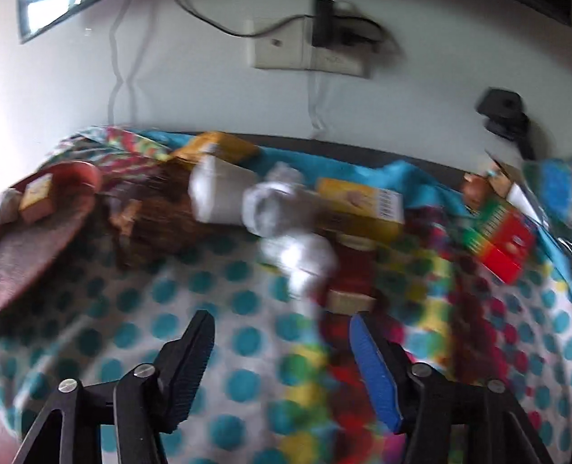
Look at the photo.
Does the red box located at (504, 245) sit beyond the 13 centimeters mark from the camera? (Y/N) Answer: Y
Camera distance of the wall socket located at (305, 49) (cm)? Just the number. Answer: 34.6
Point (371, 118) closer than the yellow box located at (359, 207)? (Y/N) Answer: N
What's the depth of point (490, 295) in this frame (cm)? Just the number. Answer: 21.5
the camera and point (274, 197) less than 30 centimeters apart? (Y/N) Answer: Y
Distance of point (244, 403) from the lens (cm)? Just the number. Answer: 15.6
